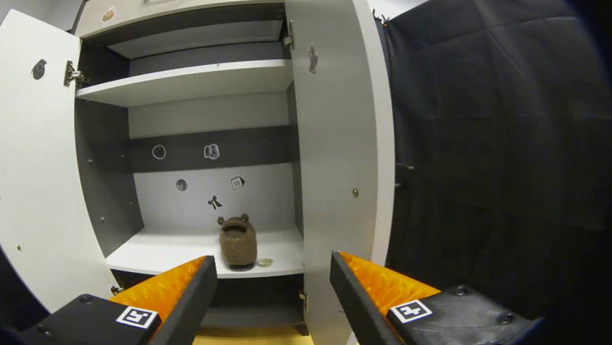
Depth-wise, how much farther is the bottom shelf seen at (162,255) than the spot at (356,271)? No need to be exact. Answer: Around 34cm.
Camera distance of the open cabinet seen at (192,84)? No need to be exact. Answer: Around 43cm.
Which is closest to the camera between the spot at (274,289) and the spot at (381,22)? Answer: The spot at (274,289).
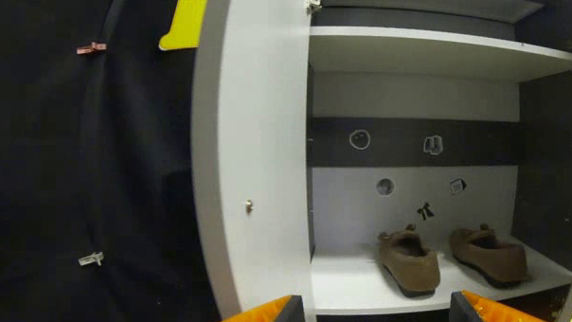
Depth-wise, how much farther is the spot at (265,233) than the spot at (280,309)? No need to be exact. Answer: Around 8cm.
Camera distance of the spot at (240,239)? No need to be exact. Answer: Around 16cm.
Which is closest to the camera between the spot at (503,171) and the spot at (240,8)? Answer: The spot at (240,8).
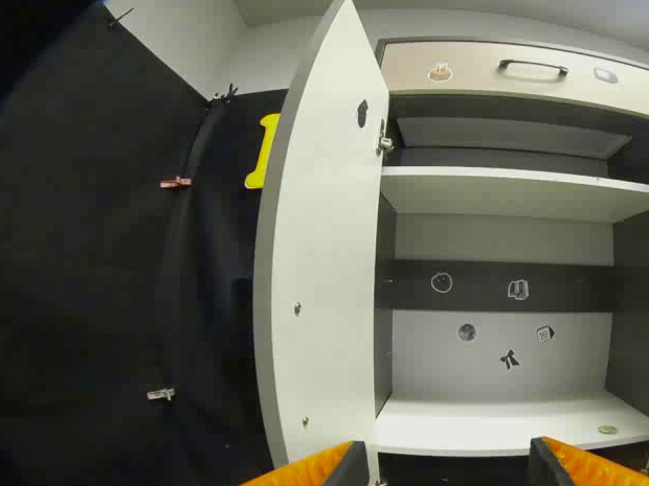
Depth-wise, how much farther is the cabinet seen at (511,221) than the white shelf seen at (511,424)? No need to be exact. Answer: Around 24cm.
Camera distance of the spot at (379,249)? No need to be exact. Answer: Around 58cm.
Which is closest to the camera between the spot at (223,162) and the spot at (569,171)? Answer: The spot at (569,171).
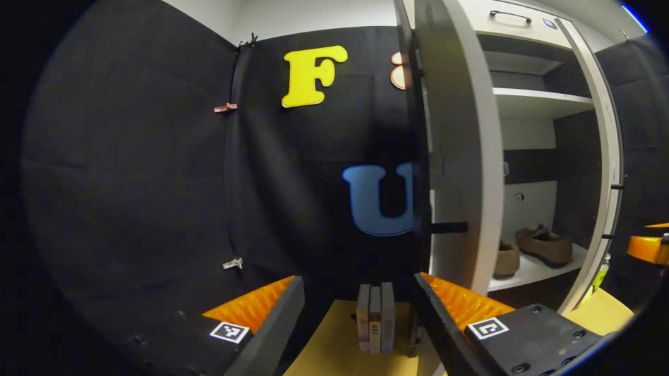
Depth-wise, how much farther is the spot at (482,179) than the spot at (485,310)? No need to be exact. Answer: Around 4cm.
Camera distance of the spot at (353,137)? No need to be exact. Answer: Around 87cm.
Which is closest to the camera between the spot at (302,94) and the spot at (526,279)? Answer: The spot at (526,279).
